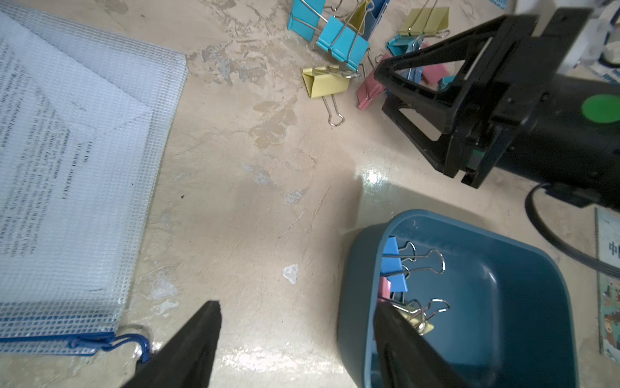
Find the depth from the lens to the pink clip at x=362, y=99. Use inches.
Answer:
10.2 inches
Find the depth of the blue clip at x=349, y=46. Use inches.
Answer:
8.7 inches
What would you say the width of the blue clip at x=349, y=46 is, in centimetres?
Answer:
3.3 centimetres
